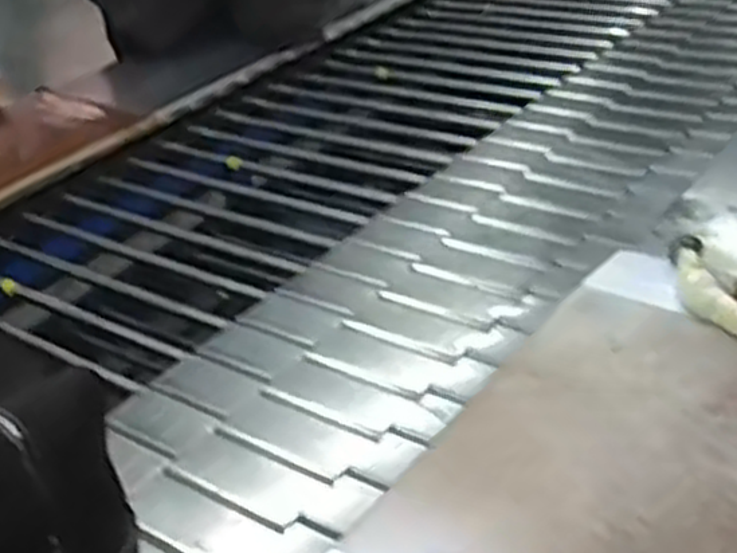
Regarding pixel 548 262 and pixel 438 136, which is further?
pixel 438 136

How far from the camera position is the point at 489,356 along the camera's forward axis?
948 mm

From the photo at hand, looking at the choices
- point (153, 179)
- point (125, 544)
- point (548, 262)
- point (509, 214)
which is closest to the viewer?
point (125, 544)

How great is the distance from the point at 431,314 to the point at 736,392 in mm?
309

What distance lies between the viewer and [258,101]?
5.196ft

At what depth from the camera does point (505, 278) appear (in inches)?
42.86

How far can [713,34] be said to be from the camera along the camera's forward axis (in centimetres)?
168.5

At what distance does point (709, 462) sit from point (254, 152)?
85.6cm

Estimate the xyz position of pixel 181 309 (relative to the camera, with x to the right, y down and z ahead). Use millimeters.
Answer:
(-196, 34, 1046)

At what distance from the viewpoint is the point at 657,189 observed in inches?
48.16

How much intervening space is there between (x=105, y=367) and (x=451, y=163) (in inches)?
21.90

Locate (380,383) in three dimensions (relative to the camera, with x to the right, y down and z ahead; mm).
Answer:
(9, 97, 922)

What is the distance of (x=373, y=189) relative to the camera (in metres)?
1.276

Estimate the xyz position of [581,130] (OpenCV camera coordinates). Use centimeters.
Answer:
(28.1, -19.4, 141.7)

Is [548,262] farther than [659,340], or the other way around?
[548,262]

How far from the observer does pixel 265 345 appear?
978 mm

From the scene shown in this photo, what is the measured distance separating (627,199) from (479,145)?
23.4 centimetres

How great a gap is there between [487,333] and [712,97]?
2.268 ft

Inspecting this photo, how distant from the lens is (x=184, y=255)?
115.2cm

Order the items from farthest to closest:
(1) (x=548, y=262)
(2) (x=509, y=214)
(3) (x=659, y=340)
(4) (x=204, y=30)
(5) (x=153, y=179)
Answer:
(4) (x=204, y=30), (5) (x=153, y=179), (2) (x=509, y=214), (1) (x=548, y=262), (3) (x=659, y=340)

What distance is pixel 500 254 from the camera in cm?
113.7

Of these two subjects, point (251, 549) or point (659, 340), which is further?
point (659, 340)

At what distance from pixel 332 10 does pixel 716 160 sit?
1236 mm
